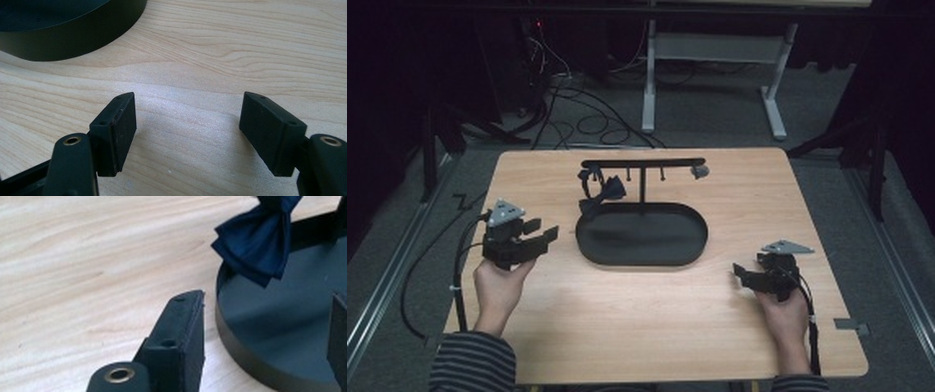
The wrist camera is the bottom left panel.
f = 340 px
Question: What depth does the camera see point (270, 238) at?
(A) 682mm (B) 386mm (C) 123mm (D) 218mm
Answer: D

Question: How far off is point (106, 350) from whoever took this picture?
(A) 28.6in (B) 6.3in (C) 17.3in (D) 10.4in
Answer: D

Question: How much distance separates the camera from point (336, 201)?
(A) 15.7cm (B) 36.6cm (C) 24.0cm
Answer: B

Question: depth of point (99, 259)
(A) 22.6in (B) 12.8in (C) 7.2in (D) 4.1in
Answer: B

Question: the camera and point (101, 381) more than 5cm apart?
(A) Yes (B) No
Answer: A

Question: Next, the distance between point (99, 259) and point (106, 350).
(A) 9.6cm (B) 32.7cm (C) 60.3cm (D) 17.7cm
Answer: A

